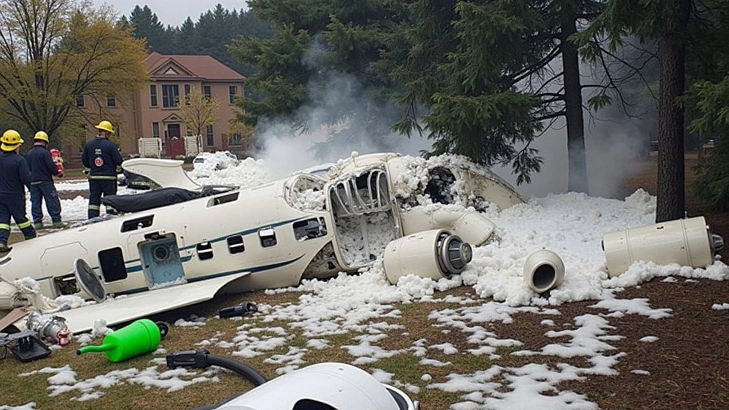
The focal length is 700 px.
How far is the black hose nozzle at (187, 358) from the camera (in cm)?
592.2
